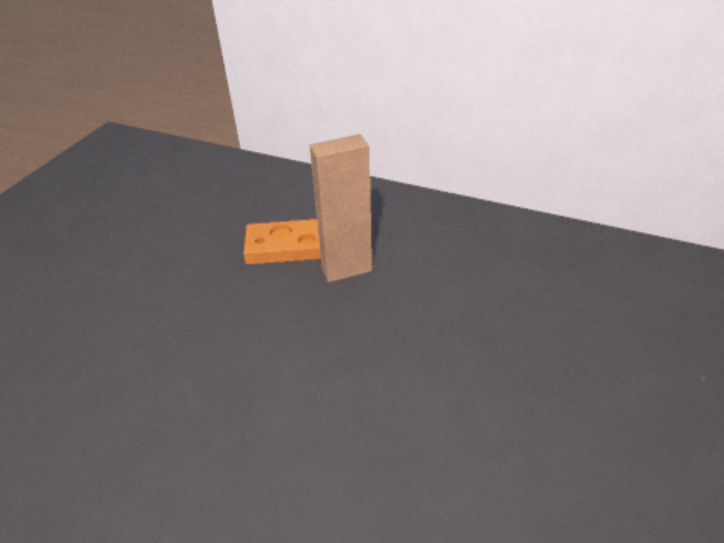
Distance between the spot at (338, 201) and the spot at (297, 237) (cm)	11
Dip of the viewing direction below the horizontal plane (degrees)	43
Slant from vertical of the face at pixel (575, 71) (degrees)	0
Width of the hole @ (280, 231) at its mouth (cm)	3
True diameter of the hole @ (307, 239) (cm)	2
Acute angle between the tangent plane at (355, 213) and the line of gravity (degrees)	0
